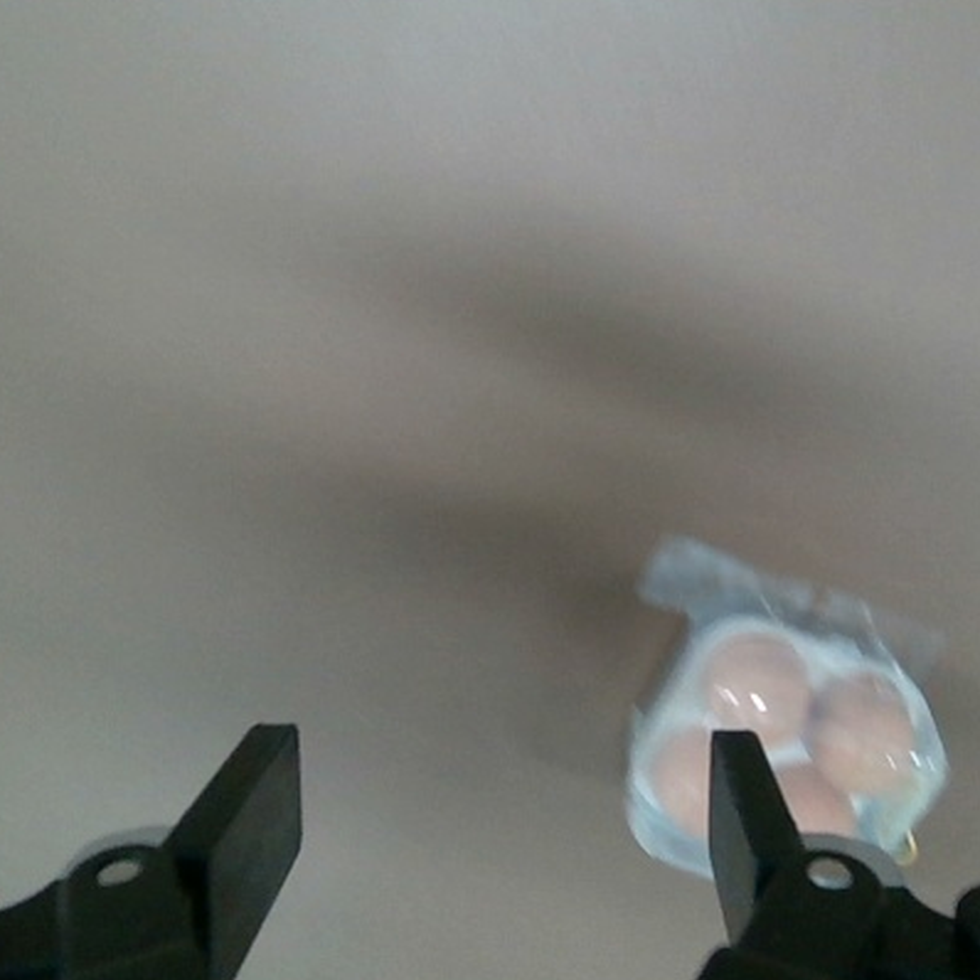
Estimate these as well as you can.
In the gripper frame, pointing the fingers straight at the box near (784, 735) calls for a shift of 95 mm to the right and 82 mm down.
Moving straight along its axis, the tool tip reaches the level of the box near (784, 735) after 198 mm.
